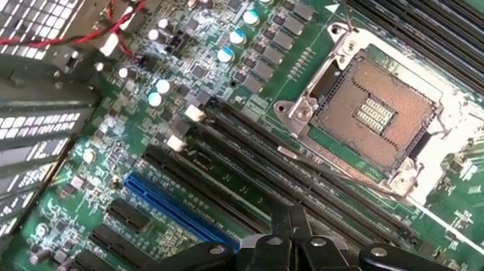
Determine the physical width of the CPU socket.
That'd be about 8.6 centimeters.

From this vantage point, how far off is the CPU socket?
20.9 centimeters.

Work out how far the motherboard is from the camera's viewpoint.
20.9 centimeters.

